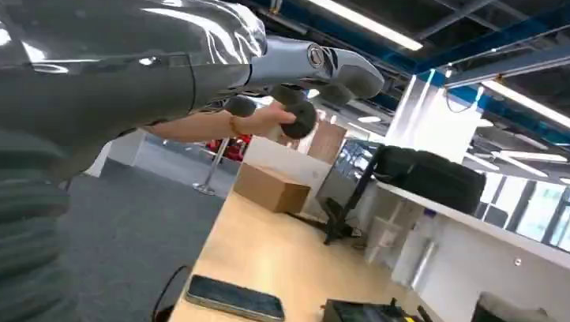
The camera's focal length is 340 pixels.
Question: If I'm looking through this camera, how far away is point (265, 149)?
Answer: 1.43 metres

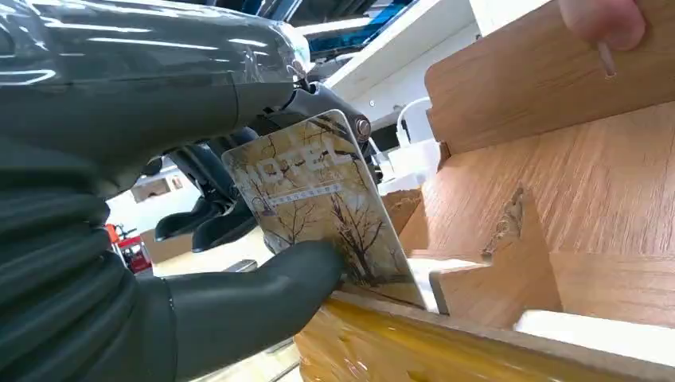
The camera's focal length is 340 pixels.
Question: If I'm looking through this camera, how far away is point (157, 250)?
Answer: 1.19 metres

